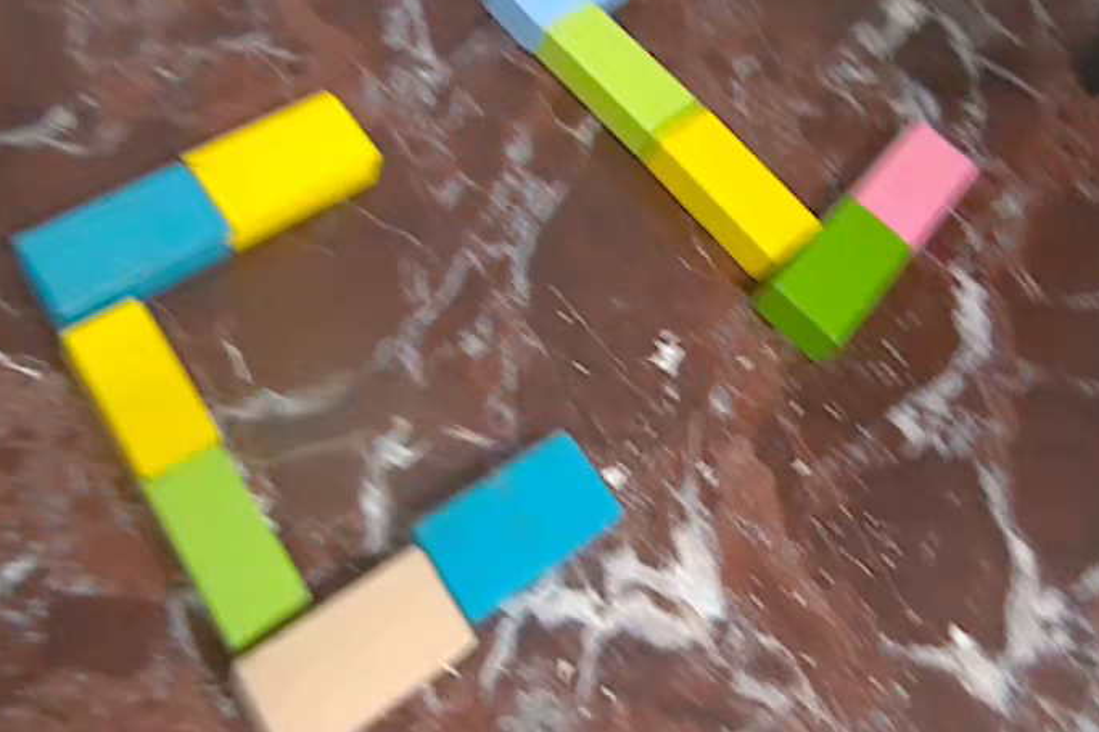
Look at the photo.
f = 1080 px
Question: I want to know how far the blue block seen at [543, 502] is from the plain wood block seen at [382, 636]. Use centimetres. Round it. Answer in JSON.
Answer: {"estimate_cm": 6}

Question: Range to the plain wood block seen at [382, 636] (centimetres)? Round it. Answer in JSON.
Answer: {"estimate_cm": 29}

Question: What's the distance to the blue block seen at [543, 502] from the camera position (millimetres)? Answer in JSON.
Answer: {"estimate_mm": 320}

